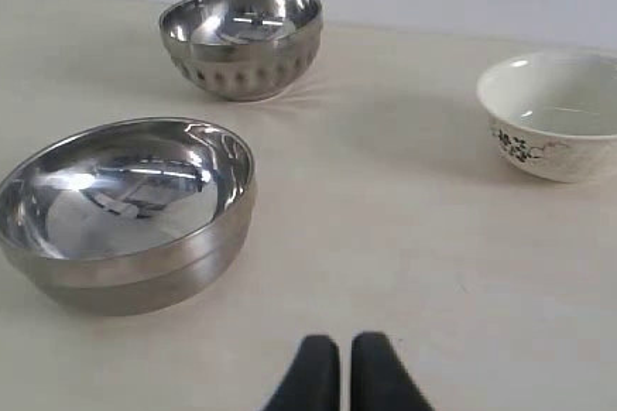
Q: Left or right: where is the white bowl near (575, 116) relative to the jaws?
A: Right
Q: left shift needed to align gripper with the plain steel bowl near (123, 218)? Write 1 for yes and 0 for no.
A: 1
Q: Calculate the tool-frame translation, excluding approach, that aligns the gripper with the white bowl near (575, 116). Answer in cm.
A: 17.2 centimeters right and 5.2 centimeters down
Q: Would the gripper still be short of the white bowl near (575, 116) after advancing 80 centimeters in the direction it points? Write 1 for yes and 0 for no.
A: 0
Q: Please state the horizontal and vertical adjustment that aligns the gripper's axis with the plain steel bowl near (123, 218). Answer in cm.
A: 13.3 centimeters left and 8.8 centimeters down
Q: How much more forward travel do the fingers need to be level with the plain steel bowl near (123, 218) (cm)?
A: 29.2 centimeters
